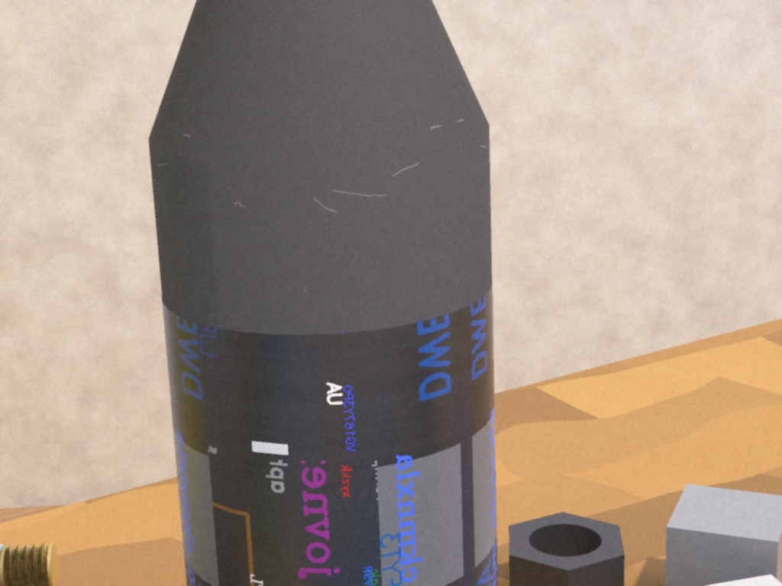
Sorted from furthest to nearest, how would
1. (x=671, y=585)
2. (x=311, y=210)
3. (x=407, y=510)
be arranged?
1. (x=671, y=585)
2. (x=407, y=510)
3. (x=311, y=210)

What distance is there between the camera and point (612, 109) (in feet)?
8.35

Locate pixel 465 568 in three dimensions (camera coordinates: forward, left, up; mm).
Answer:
(317, -17, -63)

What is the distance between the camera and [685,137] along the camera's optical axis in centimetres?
256.8

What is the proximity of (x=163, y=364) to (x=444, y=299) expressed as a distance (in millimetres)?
2381

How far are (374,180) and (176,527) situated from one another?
0.30 m

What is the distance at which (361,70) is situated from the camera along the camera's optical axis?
28.1 centimetres

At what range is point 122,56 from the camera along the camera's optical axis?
97.20 inches

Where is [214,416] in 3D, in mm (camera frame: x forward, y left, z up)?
(301, 38, -27)

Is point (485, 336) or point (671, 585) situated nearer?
point (485, 336)

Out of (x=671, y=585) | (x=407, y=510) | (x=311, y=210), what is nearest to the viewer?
(x=311, y=210)

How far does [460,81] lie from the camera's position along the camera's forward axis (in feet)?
0.98

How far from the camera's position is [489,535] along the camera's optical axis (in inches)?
12.85

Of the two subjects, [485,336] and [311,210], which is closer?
[311,210]

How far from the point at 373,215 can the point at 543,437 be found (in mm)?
355

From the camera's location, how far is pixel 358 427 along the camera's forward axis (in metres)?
0.29

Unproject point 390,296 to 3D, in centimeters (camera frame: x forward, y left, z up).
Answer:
(28.8, 0.0, -0.1)

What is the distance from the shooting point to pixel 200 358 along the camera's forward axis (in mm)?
299

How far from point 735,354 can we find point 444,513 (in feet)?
1.45

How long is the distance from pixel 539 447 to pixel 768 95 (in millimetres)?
2088

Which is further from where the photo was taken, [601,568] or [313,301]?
[601,568]

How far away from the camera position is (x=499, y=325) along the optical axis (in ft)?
8.69

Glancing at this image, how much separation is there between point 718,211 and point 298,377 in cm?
241.1
